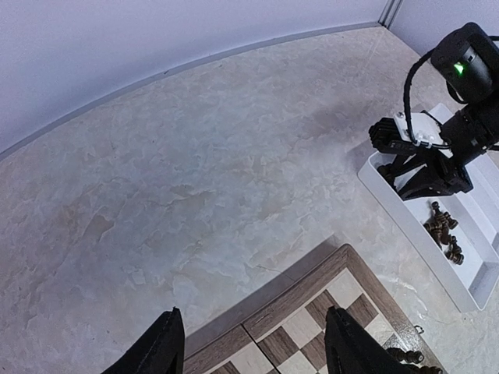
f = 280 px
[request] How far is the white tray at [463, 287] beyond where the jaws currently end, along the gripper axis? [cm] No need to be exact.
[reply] 11
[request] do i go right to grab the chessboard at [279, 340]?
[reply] yes
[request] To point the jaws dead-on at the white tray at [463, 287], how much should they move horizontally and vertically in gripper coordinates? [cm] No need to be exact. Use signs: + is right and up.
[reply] 27, -14
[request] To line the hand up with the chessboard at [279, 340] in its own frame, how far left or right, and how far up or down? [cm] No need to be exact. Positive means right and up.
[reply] 3, -14
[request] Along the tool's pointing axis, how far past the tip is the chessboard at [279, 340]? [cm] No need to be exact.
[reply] 8
